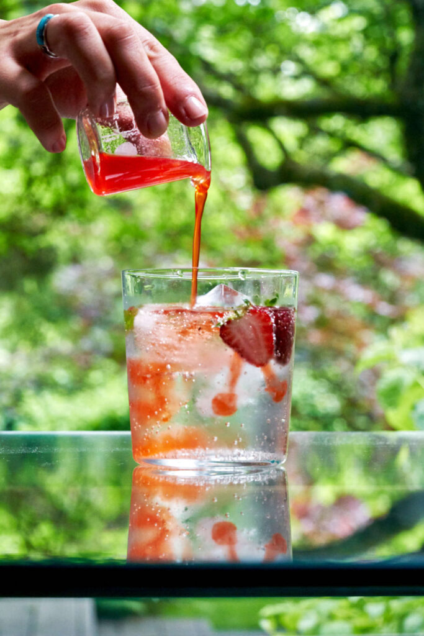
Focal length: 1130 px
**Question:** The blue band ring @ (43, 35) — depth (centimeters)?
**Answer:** 54.9

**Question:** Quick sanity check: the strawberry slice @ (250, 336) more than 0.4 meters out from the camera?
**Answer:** yes

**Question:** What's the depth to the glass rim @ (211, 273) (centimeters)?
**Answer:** 55.5

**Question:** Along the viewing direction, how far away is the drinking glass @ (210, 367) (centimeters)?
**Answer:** 53.9

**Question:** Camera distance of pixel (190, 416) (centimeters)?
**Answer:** 53.7

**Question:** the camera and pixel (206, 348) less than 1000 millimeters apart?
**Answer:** yes

